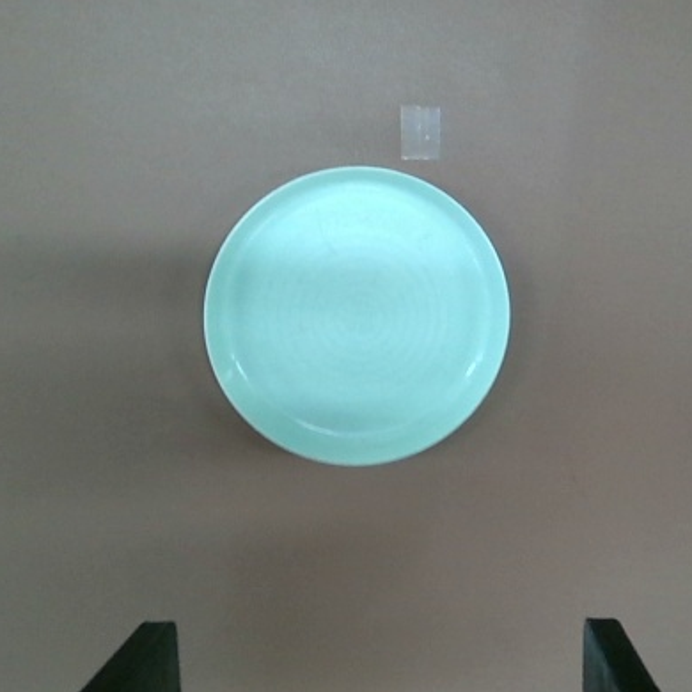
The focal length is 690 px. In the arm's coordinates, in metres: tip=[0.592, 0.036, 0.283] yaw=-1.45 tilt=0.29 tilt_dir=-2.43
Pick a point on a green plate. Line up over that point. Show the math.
Green plate: pixel (357, 295)
Spot straight below the gripper: (331, 329)
Offset right in the image ≈ 0.018 m
Offset up in the image ≈ 0.021 m
Image right, in the arm's axes = (cos(yaw), sin(yaw)) = (cos(-1.45), sin(-1.45)) = (0.121, -0.993)
Image up, in the arm's axes = (-sin(yaw), cos(yaw)) = (0.993, 0.121)
Move = offset right × image right + offset up × image up = 0.018 × (0.121, -0.993) + 0.021 × (0.993, 0.121) = (0.023, -0.015) m
New position = tip + move = (0.592, 0.036) + (0.023, -0.015) = (0.615, 0.021) m
Length of the move = √(0.023² + (-0.015)²) = 0.027 m
Already lined up (within 0.02 m)? 0.027 ≥ 0.02, so no
